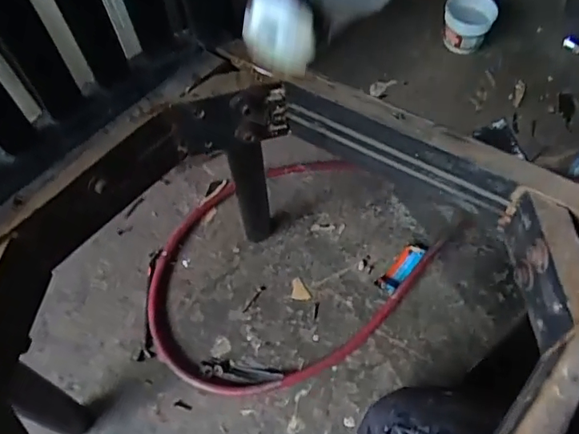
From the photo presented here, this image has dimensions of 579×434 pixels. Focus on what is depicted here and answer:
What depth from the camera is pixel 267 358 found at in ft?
2.416

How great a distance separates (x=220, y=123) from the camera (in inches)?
17.78

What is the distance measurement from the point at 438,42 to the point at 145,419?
79.7cm

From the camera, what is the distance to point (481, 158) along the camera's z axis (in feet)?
1.224

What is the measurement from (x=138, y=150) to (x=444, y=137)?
236mm

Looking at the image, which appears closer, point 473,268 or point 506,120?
point 473,268

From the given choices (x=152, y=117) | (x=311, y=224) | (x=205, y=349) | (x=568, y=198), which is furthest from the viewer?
(x=311, y=224)

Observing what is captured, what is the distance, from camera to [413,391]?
60.0 cm

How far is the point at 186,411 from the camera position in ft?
2.320

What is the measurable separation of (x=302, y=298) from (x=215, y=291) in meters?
0.129

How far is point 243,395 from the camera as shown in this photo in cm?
71.0

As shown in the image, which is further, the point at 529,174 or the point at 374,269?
the point at 374,269

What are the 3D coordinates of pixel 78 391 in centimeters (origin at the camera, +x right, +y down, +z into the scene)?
(-28.0, 23.3, 72.9)

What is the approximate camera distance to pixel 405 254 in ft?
2.573

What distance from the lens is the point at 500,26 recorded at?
935 mm

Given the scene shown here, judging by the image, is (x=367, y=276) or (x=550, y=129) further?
(x=550, y=129)

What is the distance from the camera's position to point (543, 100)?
0.928 meters

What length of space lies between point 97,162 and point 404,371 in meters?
0.501

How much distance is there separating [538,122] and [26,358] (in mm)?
870

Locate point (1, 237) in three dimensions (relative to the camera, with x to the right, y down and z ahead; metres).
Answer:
(-0.193, 0.014, 0.372)

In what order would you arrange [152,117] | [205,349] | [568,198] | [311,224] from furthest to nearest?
[311,224] → [205,349] → [152,117] → [568,198]

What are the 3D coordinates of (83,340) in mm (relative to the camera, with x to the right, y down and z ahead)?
(-287, 173, 766)

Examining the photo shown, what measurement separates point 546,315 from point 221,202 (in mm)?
602
